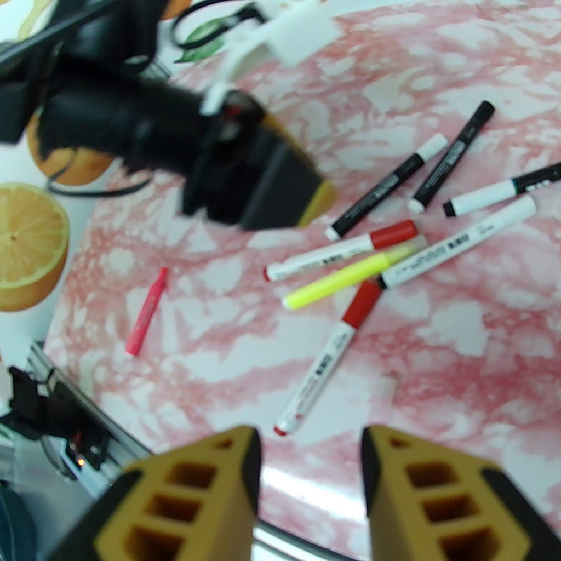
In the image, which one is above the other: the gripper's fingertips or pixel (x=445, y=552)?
the gripper's fingertips
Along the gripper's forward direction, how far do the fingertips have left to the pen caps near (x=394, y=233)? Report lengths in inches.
8.5 in
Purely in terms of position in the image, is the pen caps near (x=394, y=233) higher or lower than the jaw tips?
higher
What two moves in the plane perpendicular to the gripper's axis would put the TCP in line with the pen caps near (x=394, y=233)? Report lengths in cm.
right 6.5 cm and down 2.8 cm
